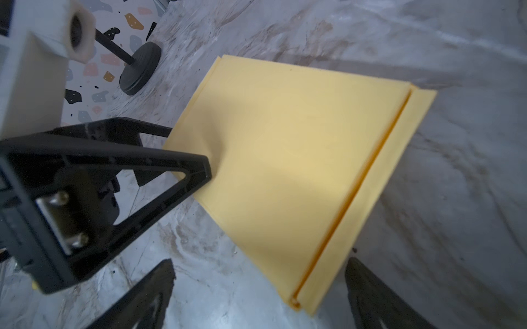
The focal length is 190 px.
In this wrist-cam shot, is the box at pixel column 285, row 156 on the left or the right side of the fingers?
right
What's the tool-frame vertical offset between the gripper's line and the box? I need it in cm. Roughly is fine. Digits only. Use signs: + is up.
+5
What advance is still needed to bring the fingertips level with the box? I need it in cm. Roughly is fine. Digits only.
3
